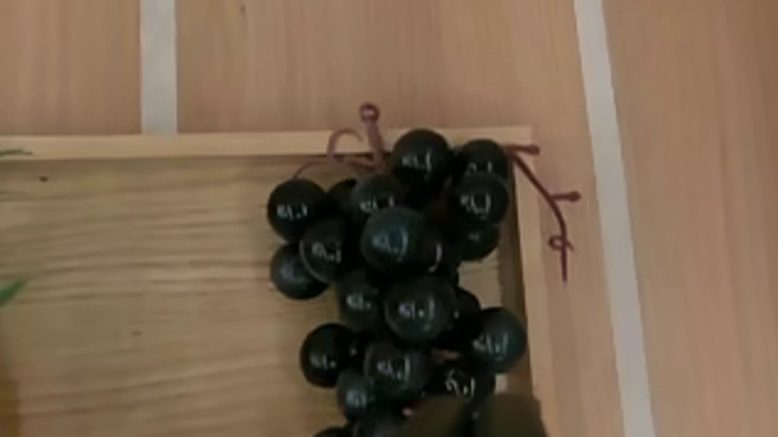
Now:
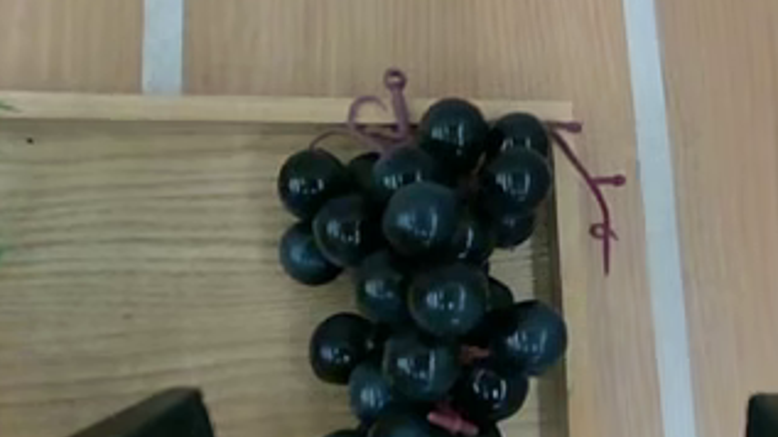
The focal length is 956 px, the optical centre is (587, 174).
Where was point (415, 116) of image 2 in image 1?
[388, 145]
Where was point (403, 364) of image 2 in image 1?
[382, 367]
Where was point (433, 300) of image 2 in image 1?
[405, 310]
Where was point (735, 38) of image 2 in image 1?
[680, 60]
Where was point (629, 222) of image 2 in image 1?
[586, 232]
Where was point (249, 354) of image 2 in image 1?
[246, 363]
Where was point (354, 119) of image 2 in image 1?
[333, 149]
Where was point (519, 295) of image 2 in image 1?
[485, 302]
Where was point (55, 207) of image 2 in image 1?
[68, 238]
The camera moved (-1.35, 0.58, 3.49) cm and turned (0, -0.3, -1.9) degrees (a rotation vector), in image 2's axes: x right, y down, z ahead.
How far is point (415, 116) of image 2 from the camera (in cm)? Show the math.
Match in image 1: (388, 145)
Lens distortion: small
With the camera's turn undone = (388, 145) rotated by (0, 0.3, 1.9) degrees = (394, 139)
Shift in y = 139 - 116 = 23 px
Pixels from centre = 139 - 174 = -35 px
Depth = (focal length * move down - pixels from centre * move ahead) / shift = (956 * 0.58 - (-35) * 3.49) / 23 = (554.48 - (-122.15)) / 23 = 676.63 / 23 = 29.4 cm
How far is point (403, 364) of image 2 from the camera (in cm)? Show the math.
Match in image 1: (382, 367)
Lens distortion: small
With the camera's turn undone = (382, 367) rotated by (0, 0.3, 1.9) degrees = (381, 360)
Shift in x = 381 - 403 = -22 px
Pixels from centre = 381 - 587 = -206 px
Depth = (focal length * move right - pixels from centre * move ahead) / shift = (956 * (-1.35) - (-206) * 3.49) / (-22) = (-1290.6 - (-718.94)) / (-22) = -571.66 / (-22) = 26.0 cm
